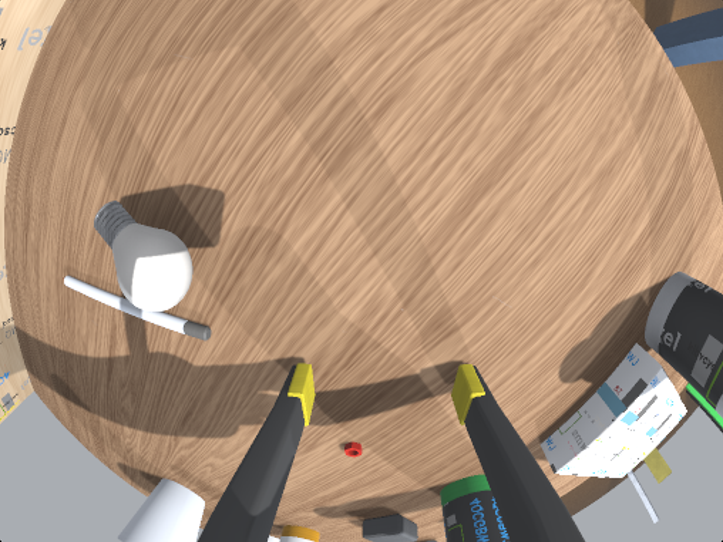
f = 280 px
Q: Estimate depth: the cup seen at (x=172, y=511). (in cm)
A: 17.1 centimetres
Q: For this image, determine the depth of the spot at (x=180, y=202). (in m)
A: 0.102 metres
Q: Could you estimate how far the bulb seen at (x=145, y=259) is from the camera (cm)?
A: 8.0 centimetres
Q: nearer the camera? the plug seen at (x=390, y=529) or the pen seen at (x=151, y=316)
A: the pen
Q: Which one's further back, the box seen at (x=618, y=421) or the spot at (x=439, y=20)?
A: the box seen at (x=618, y=421)
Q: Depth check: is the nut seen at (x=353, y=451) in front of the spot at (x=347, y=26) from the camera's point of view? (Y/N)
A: N
